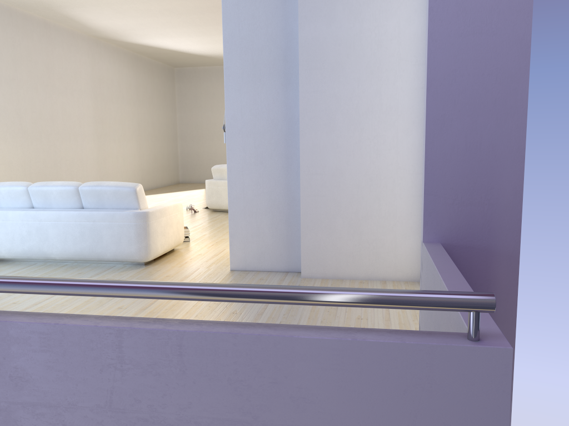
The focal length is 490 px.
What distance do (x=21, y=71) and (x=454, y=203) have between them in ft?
28.5

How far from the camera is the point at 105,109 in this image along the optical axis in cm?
1130

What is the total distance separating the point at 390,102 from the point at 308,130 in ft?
2.39

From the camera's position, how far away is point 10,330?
128 cm

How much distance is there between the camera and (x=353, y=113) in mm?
4198

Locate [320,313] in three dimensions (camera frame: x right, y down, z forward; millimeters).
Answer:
(259, 724, 3555)

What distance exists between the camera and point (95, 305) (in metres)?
3.81

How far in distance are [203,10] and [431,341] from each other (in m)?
8.76

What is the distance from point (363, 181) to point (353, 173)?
11 cm

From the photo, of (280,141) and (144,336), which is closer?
(144,336)

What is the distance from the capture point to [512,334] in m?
2.17

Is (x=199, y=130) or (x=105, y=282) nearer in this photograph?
(x=105, y=282)

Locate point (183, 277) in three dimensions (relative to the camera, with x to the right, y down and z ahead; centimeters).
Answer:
(-94, 60, 456)

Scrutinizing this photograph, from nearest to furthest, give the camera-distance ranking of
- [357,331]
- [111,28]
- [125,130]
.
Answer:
[357,331] < [111,28] < [125,130]

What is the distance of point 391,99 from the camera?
413 cm

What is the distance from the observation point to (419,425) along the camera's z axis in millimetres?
1124

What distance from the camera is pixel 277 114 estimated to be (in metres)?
4.50

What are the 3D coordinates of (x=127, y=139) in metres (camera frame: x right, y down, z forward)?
(-3.92, -1.84, 12.31)

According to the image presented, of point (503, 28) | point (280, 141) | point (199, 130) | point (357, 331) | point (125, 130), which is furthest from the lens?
point (199, 130)

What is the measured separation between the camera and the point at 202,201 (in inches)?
421

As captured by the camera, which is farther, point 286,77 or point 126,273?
point 126,273

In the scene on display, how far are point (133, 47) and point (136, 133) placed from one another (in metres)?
2.12

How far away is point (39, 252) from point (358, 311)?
3461 mm
